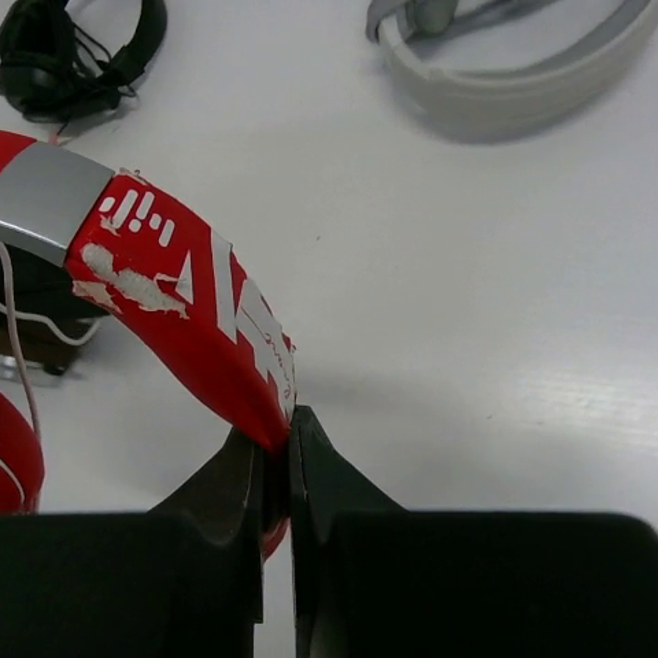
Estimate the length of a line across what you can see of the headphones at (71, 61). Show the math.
Actual span ≈ 15.1 cm
Edges: (0, 61), (150, 61)
Span in pixels = 150 − 0 = 150 px
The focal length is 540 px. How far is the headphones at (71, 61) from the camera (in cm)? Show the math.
Distance from the camera = focal length × actual span ÷ span in pixels = 540 × 15.1 ÷ 150 = 54.4 cm
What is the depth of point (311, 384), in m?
0.409
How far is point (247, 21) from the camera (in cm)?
49.5
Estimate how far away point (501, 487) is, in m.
0.340
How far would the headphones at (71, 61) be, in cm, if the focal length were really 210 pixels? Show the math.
Distance from the camera = focal length × actual span ÷ span in pixels = 210 × 15.1 ÷ 150 = 21.1 cm
